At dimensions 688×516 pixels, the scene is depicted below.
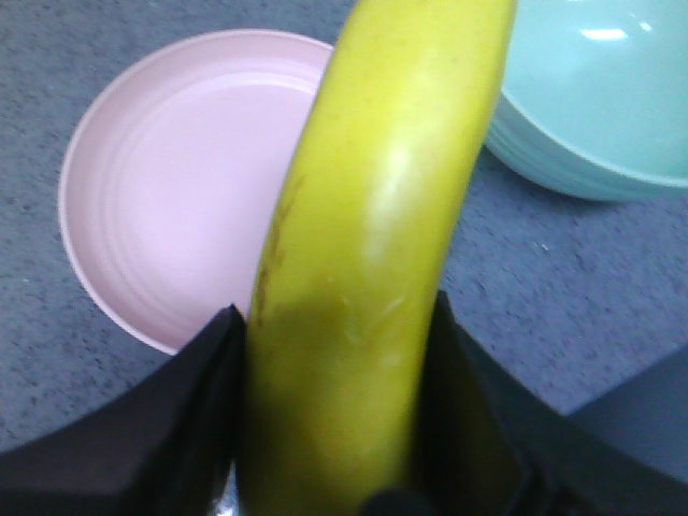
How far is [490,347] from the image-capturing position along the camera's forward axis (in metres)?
0.296

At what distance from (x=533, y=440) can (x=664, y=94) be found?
0.337 metres

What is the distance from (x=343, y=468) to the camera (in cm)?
9.7

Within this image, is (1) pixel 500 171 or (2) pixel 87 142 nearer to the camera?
(2) pixel 87 142

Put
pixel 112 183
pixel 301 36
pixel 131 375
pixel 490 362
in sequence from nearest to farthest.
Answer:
pixel 490 362 < pixel 131 375 < pixel 112 183 < pixel 301 36

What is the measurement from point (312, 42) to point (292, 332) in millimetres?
251

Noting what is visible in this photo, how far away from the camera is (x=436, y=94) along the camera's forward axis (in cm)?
10.3

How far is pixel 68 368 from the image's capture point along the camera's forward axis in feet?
0.873

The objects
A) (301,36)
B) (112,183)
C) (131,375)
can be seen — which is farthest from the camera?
(301,36)

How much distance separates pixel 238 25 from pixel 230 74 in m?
0.046

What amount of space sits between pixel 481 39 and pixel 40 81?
0.971ft

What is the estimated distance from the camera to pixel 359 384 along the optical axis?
0.097 meters

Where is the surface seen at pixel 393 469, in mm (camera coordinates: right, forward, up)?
(9, 101, -45)

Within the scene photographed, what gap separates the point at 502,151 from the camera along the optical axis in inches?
10.95

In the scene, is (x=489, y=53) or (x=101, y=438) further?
(x=489, y=53)

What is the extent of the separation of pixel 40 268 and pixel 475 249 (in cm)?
24.0

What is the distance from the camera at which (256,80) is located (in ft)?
1.051

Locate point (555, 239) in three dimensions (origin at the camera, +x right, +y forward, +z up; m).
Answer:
(0.127, 0.321, -0.003)

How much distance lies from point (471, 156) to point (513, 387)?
0.153ft

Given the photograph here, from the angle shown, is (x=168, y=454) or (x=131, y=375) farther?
(x=131, y=375)

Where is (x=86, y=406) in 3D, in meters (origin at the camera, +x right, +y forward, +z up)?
(-0.127, 0.261, -0.085)

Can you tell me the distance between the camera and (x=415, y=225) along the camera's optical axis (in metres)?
0.100

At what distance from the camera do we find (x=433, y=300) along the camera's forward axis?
109 mm
